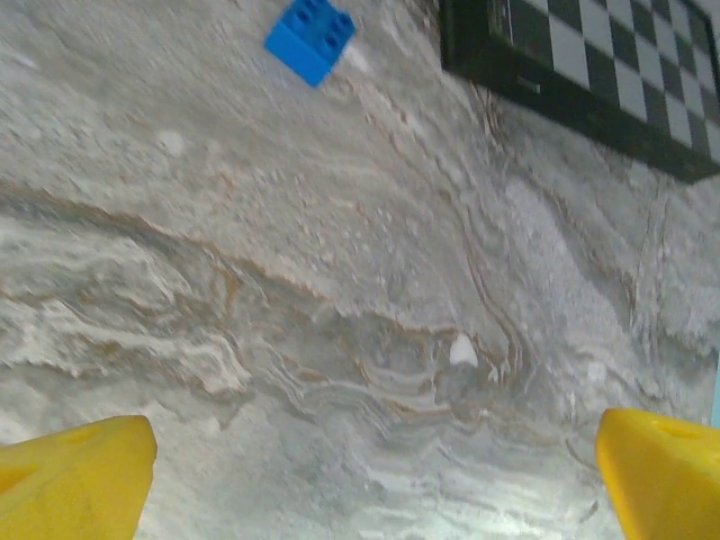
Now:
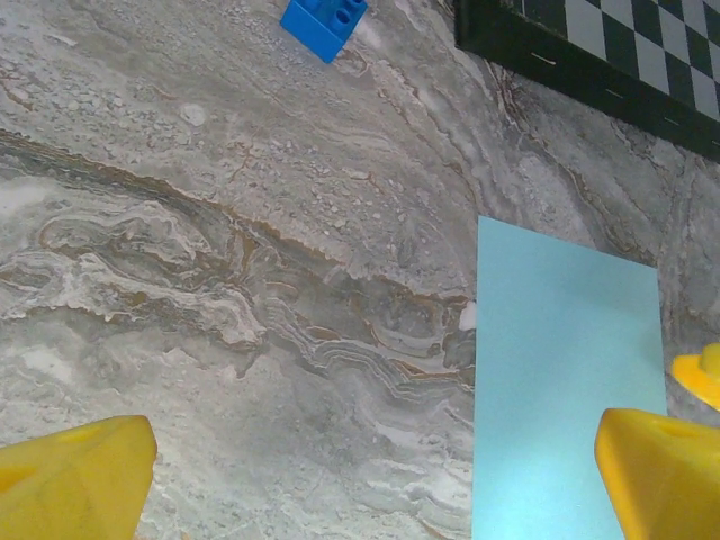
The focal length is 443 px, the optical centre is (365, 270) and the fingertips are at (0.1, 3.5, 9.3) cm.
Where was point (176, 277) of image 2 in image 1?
[152, 323]
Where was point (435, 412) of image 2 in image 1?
[428, 452]
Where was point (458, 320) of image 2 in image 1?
[448, 353]
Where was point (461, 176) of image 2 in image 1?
[450, 203]
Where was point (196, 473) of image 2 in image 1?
[175, 539]
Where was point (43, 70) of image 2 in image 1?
out of view
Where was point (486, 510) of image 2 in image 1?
out of view
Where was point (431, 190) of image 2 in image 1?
[420, 219]
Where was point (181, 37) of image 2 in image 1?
[158, 59]
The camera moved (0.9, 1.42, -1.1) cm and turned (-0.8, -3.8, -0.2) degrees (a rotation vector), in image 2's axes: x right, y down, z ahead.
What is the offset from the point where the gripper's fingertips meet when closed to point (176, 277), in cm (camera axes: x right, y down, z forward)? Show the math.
Match in image 1: (152, 323)
Lens distortion: small
Corrected for the turn = (152, 323) rotated by (0.8, 3.8, 0.2) degrees = (187, 315)
Disparity in y = 315 - 277 = 38 px
Pixels from centre = 315 - 270 = 45 px
Depth = (focal length * move down - pixels from centre * move ahead) / disparity = (443 * 1.42 - 45 * (-1.1)) / 38 = (629.06 - (-49.5)) / 38 = 678.56 / 38 = 17.9 cm
Right of the camera = (x - centre x) * depth / focal length = (176 - 365) * 17.9 / 443 = -7.6 cm
Down from the camera = (y - centre y) * depth / focal length = (277 - 270) * 17.9 / 443 = 0.3 cm
From the fingertips = (right, down, depth) - fingertips = (-7.6, 0.3, 17.9) - (0.1, 3.5, 9.3) = (-7.7, -3.2, 8.6) cm
Is that point where the fingertips would close? no
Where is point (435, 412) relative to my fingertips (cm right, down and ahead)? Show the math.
Match in image 1: (428, 452)
Lens distortion: small
Corrected for the turn = (428, 452) rotated by (0.8, 3.8, 0.2) degrees = (457, 447)
Disparity in y = 447 - 412 = 35 px
Pixels from centre = 447 - 270 = 177 px
Depth = (focal length * move down - pixels from centre * move ahead) / disparity = (443 * 1.42 - 177 * (-1.1)) / 35 = (629.06 - (-194.7)) / 35 = 823.76 / 35 = 23.5 cm
Right of the camera = (x - centre x) * depth / focal length = (435 - 365) * 23.5 / 443 = 3.7 cm
Down from the camera = (y - centre y) * depth / focal length = (412 - 270) * 23.5 / 443 = 7.5 cm
From the fingertips = (right, down, depth) - fingertips = (3.7, 7.5, 23.5) - (0.1, 3.5, 9.3) = (3.6, 4.0, 14.2) cm
Is that point where the fingertips would close? no
